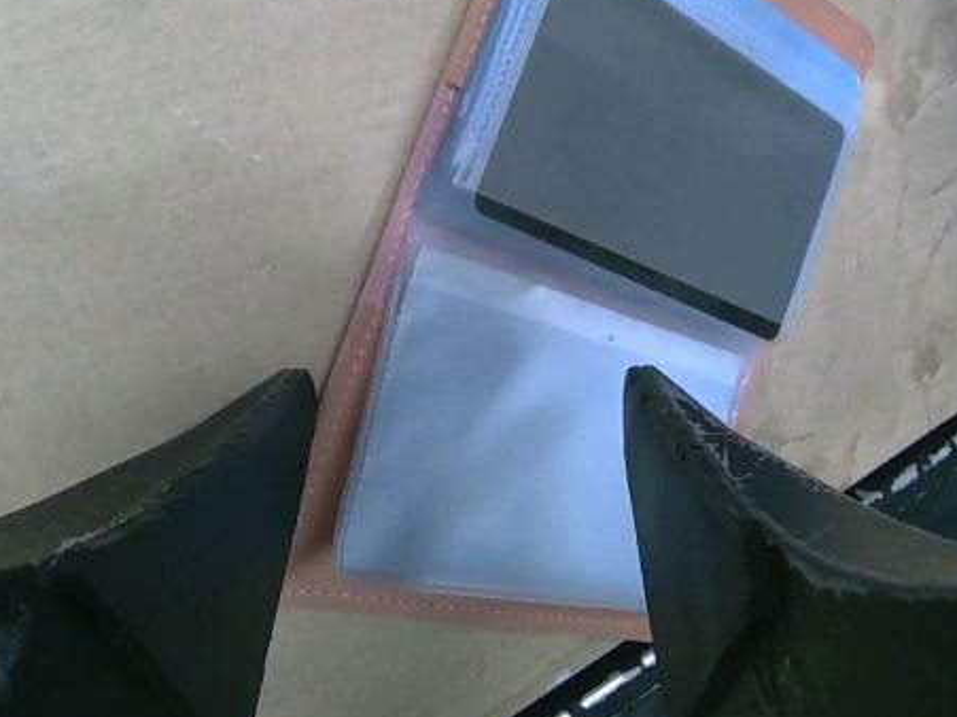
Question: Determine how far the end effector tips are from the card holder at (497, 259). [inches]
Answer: 1 inch.

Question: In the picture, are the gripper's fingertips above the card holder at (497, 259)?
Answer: No.

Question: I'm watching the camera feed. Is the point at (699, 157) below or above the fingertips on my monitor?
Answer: In the camera image, the point at (699, 157) is above the fingertips.

